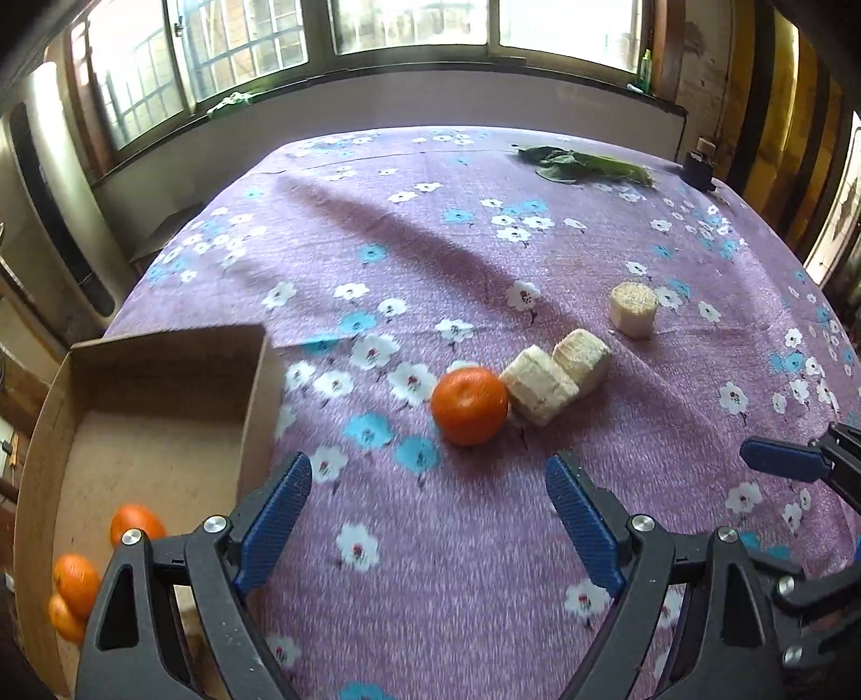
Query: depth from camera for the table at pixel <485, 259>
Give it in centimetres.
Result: It's 19.6 centimetres away.
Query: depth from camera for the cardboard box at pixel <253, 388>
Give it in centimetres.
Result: It's 13.3 centimetres away.
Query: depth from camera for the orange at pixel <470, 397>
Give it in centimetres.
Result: It's 13.5 centimetres away.
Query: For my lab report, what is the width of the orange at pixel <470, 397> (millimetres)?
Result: 34 millimetres wide.
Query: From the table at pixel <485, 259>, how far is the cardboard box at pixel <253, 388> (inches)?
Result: About 5.9 inches apart.
